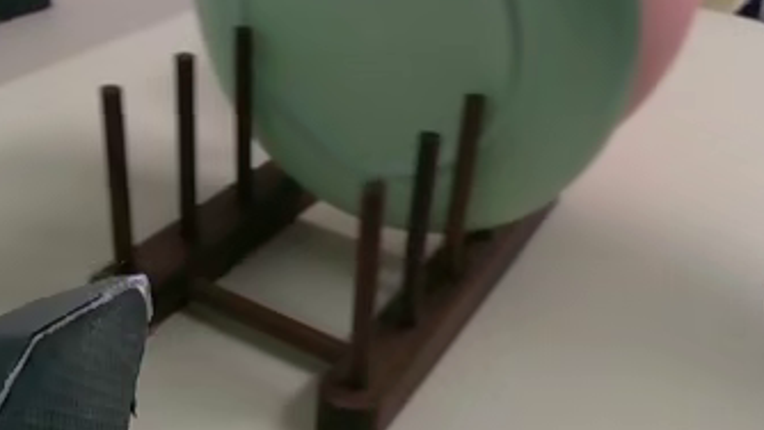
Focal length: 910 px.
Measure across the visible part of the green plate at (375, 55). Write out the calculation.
Real span ≈ 16.6 cm
Edge pixels: (215, 70), (639, 31)
Span in pixels = √((639 − 215)² + (70 − 31)²) = 426 px
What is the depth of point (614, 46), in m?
0.314
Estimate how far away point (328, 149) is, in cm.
36.6
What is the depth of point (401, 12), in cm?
32.6
